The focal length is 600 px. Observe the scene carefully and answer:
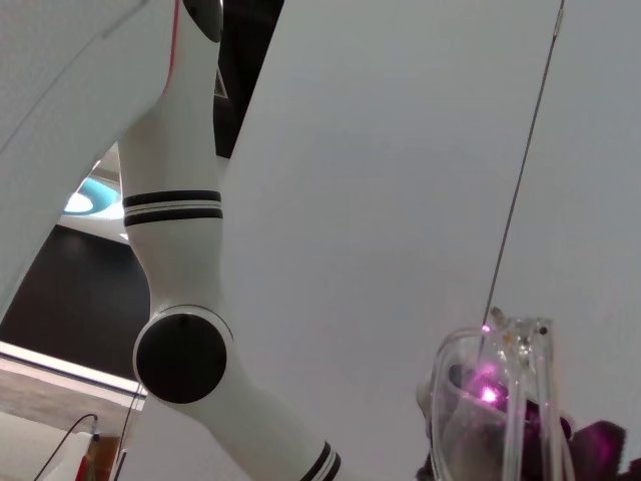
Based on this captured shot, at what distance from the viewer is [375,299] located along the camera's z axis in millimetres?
746

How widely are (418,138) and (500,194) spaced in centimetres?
12.7

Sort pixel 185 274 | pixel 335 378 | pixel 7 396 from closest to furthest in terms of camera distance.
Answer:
pixel 185 274
pixel 335 378
pixel 7 396

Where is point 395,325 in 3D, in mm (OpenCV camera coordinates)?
(83, 101, 740)

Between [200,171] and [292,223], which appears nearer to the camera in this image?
[200,171]

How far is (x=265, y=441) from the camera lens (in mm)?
435

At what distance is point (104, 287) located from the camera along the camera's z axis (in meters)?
3.875

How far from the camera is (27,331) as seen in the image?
12.502 feet

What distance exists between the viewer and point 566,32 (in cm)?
82.5

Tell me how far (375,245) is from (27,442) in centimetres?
289.3

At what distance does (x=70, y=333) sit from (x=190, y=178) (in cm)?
375.1

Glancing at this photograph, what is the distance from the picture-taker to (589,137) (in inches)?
31.34

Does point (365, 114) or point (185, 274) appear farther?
point (365, 114)

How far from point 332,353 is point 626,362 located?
356 mm

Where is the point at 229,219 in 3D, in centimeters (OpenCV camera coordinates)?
(-12.2, -2.8, 76.2)

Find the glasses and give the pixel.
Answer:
[491, 411]

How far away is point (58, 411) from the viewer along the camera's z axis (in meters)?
3.419

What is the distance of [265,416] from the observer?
43.9 centimetres
